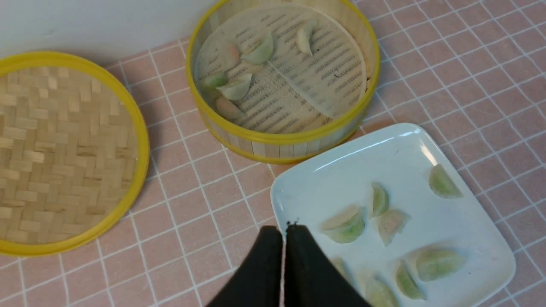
| the surface at [424, 218] depth estimate | 48.7 centimeters |
| the surface at [24, 200] depth estimate | 49.3 centimeters |
| the surface at [68, 213] depth estimate | 49.5 centimeters |
| the surface at [180, 36] depth estimate | 61.5 centimeters |
| the surface at [165, 262] depth estimate | 47.5 centimeters |
| the surface at [198, 276] depth estimate | 46.7 centimeters |
